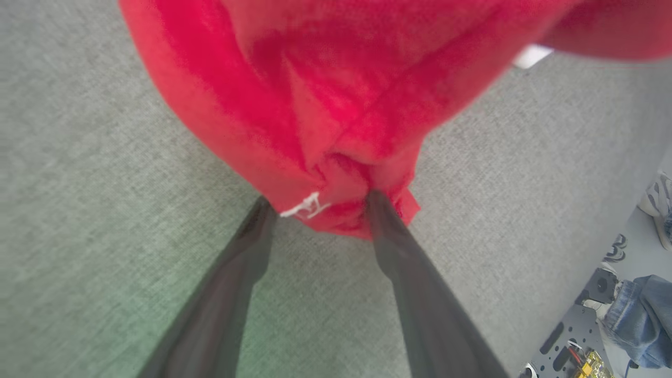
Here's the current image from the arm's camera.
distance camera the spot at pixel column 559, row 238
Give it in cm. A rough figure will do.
13 cm.
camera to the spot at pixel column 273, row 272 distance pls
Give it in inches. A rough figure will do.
4 in.
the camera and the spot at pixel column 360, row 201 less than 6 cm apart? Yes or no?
No.
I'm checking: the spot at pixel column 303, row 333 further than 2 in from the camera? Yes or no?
Yes.
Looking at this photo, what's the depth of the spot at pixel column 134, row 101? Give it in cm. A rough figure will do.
8 cm.
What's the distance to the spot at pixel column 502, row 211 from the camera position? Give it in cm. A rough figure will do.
12 cm.
